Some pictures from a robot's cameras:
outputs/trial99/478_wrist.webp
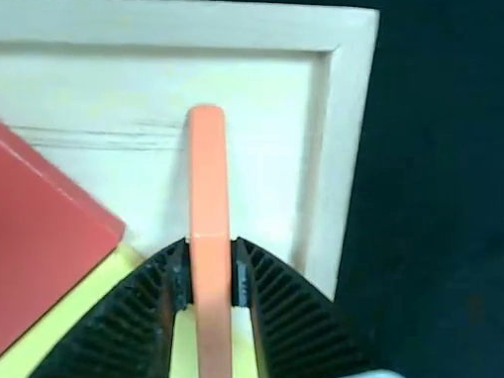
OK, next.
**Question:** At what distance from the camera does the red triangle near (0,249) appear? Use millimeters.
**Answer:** 121

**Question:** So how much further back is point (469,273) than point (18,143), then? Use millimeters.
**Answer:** 37

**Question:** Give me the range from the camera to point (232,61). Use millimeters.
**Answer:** 117

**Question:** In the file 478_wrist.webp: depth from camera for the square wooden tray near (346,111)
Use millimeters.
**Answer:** 125

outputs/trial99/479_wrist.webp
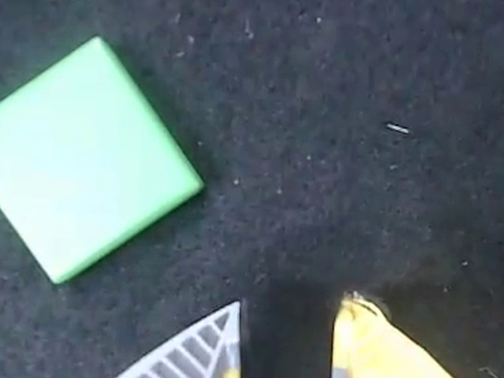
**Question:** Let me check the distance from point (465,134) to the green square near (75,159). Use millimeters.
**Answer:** 80

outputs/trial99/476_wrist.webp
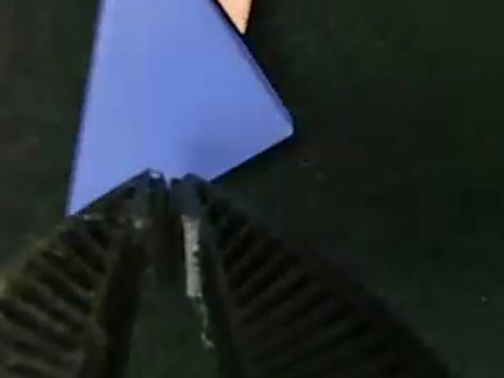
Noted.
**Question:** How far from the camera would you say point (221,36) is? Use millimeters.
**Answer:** 126

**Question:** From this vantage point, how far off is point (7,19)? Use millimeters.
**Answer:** 128

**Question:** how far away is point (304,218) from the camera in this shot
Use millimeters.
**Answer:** 148

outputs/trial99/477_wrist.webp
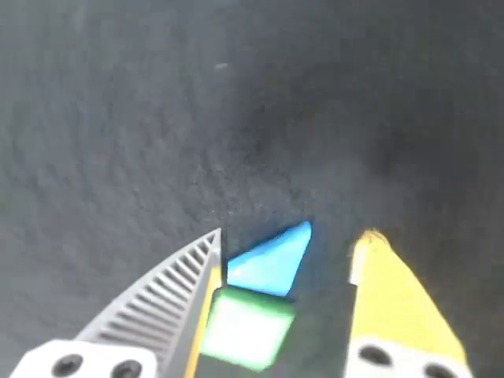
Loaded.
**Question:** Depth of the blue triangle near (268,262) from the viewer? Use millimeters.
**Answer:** 153

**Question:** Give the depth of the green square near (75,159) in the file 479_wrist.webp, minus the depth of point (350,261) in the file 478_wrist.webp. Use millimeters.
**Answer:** -23

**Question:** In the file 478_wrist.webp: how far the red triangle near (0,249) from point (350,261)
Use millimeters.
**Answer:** 102

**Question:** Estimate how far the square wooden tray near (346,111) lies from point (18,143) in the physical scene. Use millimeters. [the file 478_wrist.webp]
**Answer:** 88

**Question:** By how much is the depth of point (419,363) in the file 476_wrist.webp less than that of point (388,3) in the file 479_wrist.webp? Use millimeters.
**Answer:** 39

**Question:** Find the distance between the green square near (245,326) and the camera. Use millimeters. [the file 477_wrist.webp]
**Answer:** 150

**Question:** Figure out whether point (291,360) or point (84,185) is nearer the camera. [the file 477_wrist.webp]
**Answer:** point (84,185)

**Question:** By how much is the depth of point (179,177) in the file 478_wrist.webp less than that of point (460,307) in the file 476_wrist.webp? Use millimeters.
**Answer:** 32

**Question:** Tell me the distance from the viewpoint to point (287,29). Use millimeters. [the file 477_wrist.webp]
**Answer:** 124

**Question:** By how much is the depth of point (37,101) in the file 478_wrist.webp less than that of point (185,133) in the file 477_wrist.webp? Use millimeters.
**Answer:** 25

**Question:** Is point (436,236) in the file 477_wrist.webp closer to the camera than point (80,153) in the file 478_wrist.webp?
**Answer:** no

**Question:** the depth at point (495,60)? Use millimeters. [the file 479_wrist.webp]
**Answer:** 132

